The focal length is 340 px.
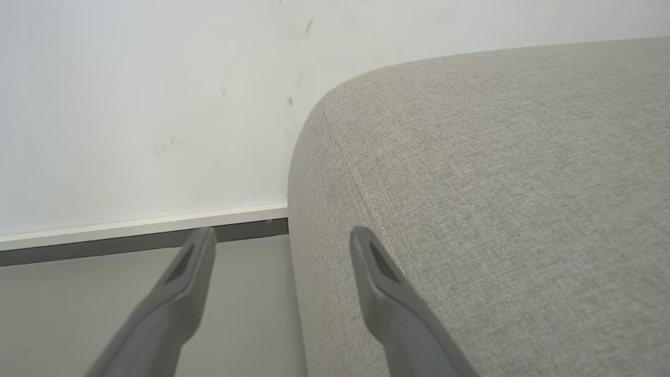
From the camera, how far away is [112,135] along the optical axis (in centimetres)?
50.0

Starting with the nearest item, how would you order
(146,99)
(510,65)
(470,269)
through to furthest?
(470,269)
(510,65)
(146,99)

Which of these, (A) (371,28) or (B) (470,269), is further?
(A) (371,28)

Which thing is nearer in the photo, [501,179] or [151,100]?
[501,179]

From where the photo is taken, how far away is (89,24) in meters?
0.415

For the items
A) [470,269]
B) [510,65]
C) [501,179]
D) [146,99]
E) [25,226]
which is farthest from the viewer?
[25,226]

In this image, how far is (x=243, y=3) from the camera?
1.440ft

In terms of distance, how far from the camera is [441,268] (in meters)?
0.142

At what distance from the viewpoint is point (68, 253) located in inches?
23.87

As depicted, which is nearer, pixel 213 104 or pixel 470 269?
pixel 470 269

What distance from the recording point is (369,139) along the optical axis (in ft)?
0.777

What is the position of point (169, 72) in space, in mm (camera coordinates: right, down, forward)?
(-228, -161, 466)

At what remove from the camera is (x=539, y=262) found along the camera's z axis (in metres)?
0.129

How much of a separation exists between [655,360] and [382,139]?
166 millimetres

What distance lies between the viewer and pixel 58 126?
18.74 inches

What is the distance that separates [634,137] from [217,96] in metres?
0.461

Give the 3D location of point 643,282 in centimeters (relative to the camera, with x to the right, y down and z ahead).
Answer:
(10.1, 3.1, 11.6)

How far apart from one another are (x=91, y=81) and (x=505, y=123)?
510mm

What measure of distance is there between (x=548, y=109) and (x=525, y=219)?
101mm

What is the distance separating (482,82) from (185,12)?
0.365m

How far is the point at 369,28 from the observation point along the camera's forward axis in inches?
19.12

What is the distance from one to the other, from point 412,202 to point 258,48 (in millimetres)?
381

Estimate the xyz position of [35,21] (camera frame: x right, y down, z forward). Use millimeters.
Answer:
(-373, -213, 398)
